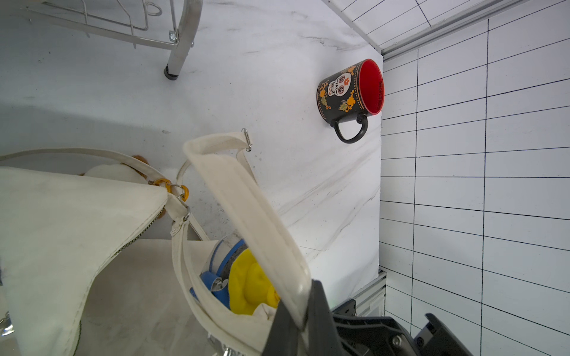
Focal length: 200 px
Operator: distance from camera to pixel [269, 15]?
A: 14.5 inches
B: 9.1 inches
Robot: A
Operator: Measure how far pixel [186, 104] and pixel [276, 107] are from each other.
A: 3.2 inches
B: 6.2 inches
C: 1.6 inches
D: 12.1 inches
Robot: B
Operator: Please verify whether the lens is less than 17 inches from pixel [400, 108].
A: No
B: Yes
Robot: A
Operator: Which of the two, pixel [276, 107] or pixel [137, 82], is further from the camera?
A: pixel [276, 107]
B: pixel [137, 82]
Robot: A
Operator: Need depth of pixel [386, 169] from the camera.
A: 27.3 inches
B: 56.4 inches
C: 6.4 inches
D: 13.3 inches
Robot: A
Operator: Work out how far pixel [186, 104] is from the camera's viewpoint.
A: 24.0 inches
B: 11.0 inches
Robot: B
